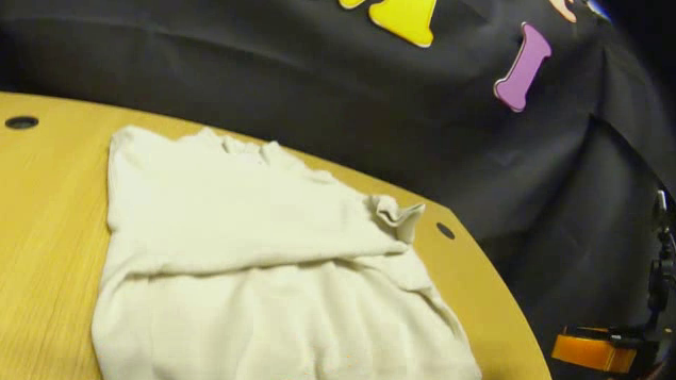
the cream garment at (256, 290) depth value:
10.2 inches
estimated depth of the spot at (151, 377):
5.9 inches
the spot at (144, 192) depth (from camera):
11.7 inches
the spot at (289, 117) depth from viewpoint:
24.9 inches
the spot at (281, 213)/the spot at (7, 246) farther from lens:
the spot at (281, 213)
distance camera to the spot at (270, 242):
12.2 inches
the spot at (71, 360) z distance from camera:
5.2 inches
